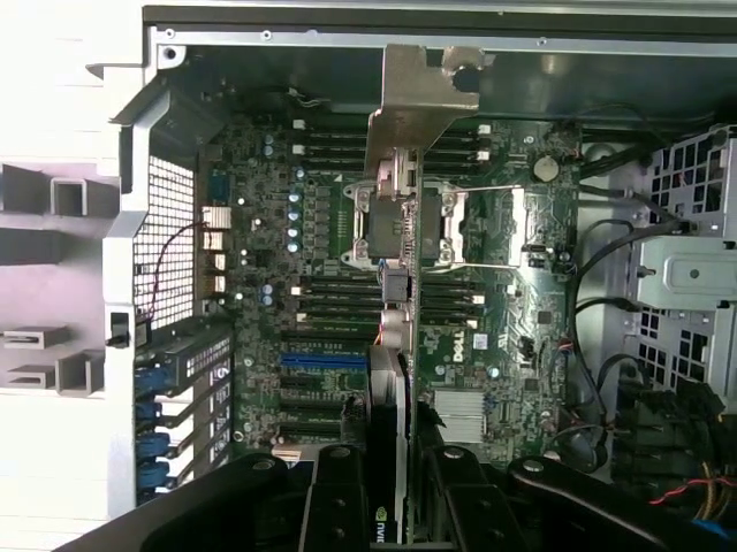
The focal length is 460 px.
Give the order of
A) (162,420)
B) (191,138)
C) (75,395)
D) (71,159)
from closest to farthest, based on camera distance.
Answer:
1. (162,420)
2. (191,138)
3. (75,395)
4. (71,159)

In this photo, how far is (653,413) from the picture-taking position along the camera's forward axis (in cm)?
31.0

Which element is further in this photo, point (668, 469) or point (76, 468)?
point (76, 468)

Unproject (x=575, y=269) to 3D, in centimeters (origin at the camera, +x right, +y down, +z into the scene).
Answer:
(16.7, -0.9, 36.3)

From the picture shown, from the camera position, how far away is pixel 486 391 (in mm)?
386

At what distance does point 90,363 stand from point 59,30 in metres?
0.296

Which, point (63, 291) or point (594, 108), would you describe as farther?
point (63, 291)

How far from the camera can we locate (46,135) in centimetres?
40.4

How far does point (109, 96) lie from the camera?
0.771 feet

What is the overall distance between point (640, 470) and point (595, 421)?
2.38 inches

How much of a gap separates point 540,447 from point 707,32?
0.316 meters

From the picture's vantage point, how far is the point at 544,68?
25.2cm

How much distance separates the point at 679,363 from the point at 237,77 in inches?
14.72

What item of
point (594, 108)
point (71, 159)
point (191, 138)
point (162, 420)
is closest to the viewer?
point (162, 420)

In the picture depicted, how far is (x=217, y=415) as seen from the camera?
0.361m

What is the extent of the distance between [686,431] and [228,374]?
0.345 m

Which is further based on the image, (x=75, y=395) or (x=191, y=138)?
(x=75, y=395)

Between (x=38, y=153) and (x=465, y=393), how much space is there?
43.7 centimetres

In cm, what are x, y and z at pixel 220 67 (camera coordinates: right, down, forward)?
(-8.8, -12.8, 26.9)

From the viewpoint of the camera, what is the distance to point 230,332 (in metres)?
0.384

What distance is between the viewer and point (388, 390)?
13.8cm

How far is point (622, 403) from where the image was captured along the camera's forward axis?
333 millimetres

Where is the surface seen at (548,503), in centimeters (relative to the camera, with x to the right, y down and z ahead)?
(3.7, 4.5, 9.2)
